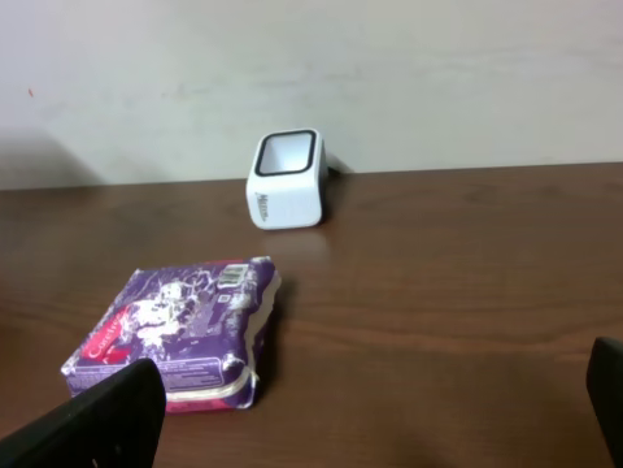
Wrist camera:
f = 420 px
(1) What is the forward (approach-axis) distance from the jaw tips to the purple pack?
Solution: Roughly 17.8 centimetres.
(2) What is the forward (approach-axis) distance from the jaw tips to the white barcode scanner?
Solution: Roughly 40.6 centimetres.
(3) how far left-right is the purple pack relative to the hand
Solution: Left 12.8 centimetres.
